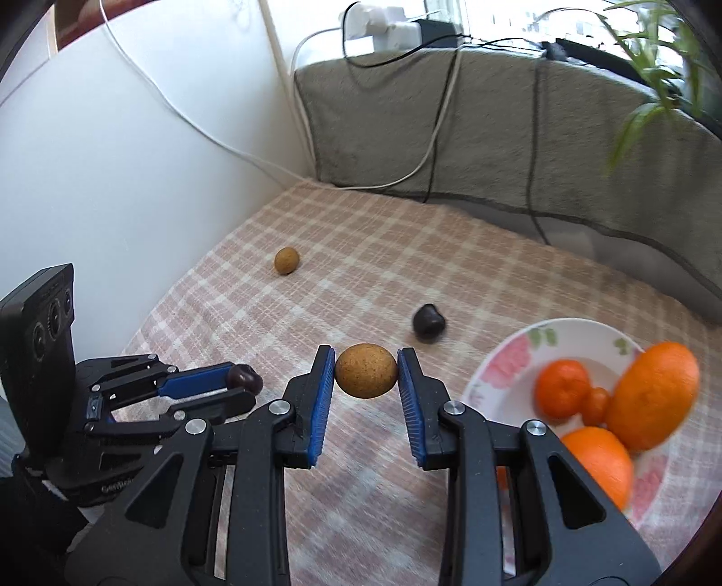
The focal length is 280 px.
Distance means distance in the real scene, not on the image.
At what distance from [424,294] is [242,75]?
15.28 inches

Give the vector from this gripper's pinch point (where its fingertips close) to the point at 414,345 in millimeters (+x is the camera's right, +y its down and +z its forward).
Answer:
(40, 12, 86)

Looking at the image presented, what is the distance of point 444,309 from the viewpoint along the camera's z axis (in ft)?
0.762

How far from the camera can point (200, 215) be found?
1.107ft

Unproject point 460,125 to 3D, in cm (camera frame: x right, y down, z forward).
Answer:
(10.7, -17.5, 25.6)

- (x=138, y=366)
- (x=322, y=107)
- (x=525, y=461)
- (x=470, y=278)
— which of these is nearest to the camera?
(x=525, y=461)

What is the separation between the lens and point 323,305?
0.262 metres

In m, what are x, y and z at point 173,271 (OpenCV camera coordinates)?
(-0.269, -0.020, 0.328)

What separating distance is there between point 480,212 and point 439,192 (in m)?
0.059

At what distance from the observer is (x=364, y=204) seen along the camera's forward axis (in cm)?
36.4

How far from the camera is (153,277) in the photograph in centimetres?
30.5

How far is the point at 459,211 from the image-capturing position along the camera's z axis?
322 mm

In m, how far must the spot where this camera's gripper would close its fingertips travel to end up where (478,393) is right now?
0.077

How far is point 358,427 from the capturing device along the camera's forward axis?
17.7cm

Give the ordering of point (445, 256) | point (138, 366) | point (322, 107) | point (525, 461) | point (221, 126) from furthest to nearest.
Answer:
point (322, 107)
point (221, 126)
point (445, 256)
point (138, 366)
point (525, 461)

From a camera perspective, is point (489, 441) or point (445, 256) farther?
point (445, 256)

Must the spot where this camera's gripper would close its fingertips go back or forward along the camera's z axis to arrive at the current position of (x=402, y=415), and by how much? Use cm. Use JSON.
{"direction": "forward", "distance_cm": 5.0}

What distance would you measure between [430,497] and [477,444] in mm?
117

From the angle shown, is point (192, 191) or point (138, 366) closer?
point (138, 366)

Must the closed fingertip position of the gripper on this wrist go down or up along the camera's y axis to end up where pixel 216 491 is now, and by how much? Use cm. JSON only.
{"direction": "down", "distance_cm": 2.4}

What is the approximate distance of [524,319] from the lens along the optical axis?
0.206m

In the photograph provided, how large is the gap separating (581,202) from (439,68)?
206 millimetres

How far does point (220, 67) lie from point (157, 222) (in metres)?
0.232

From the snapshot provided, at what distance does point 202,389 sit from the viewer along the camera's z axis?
15.4 centimetres

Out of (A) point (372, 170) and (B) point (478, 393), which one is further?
(A) point (372, 170)

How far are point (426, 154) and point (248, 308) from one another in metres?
0.270

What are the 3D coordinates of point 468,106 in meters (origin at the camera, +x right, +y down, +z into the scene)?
(0.110, -0.187, 0.233)
